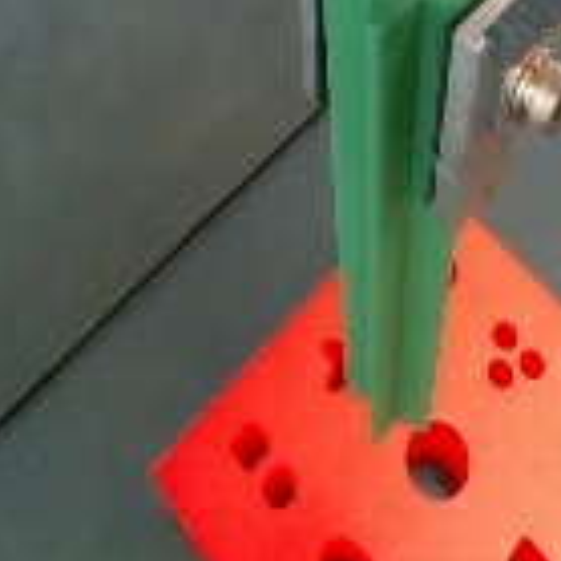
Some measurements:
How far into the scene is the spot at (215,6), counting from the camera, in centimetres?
46.0 centimetres.

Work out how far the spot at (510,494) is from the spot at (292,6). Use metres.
0.314 metres.

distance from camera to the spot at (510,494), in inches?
13.2 inches.

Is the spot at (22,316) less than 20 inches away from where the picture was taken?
Yes.

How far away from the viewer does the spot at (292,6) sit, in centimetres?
48.8 centimetres.

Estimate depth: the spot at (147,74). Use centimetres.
44.4 centimetres.

